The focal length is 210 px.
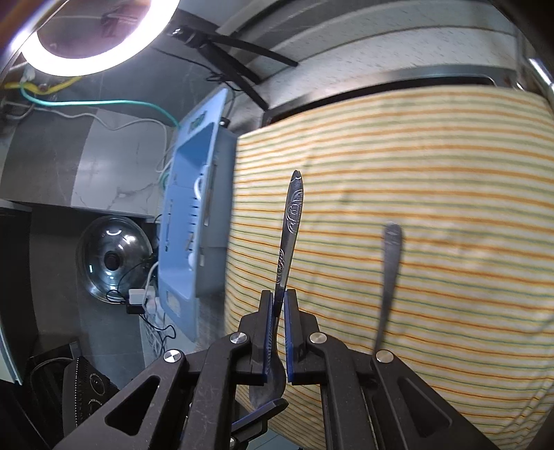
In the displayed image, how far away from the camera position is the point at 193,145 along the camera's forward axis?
0.348 meters

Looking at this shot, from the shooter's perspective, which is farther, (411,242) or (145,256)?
(145,256)

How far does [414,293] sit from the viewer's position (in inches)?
5.11

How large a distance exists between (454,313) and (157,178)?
69.3cm

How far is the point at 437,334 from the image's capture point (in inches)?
4.37

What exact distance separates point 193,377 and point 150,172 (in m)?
0.630

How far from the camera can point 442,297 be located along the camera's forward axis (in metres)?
0.113

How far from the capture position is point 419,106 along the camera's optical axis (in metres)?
0.125

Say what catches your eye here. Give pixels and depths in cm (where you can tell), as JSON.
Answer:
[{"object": "metal spoon", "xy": [291, 221], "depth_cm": 11.6}, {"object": "glass pot lid", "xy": [110, 256]}]

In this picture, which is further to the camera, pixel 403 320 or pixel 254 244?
pixel 254 244

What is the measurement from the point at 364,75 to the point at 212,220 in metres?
0.280

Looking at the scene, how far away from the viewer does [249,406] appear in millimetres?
236

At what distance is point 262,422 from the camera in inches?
4.06

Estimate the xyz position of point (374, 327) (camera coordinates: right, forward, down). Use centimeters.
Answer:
(7.6, 14.8, 6.9)

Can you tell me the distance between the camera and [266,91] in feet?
1.064

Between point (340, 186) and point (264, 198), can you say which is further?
point (264, 198)

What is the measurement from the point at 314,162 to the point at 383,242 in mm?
103

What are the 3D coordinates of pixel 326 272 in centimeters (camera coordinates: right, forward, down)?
(4.2, 18.5, 2.8)
